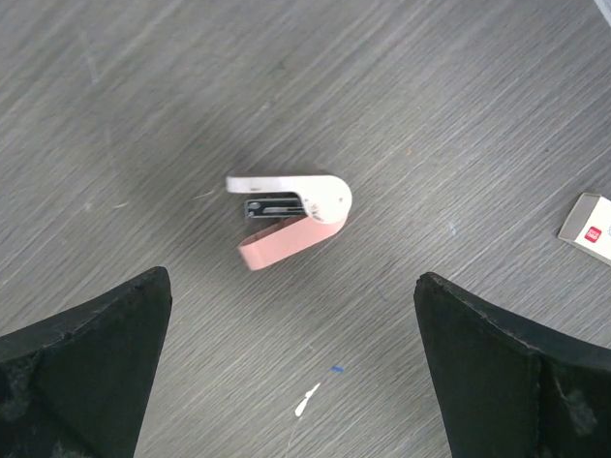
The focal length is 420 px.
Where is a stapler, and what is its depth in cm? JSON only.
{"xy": [312, 211], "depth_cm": 22.1}
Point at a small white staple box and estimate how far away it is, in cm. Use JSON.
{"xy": [602, 229], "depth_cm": 24.6}
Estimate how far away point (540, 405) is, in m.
0.073
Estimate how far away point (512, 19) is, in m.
0.236
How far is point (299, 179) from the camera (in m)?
0.217
